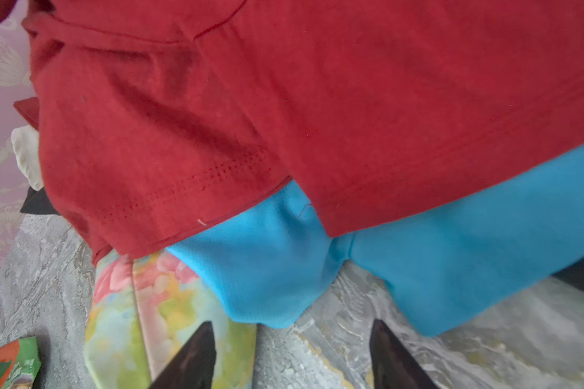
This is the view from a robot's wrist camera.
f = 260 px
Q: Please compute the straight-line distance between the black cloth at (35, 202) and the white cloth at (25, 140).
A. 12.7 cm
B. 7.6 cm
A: B
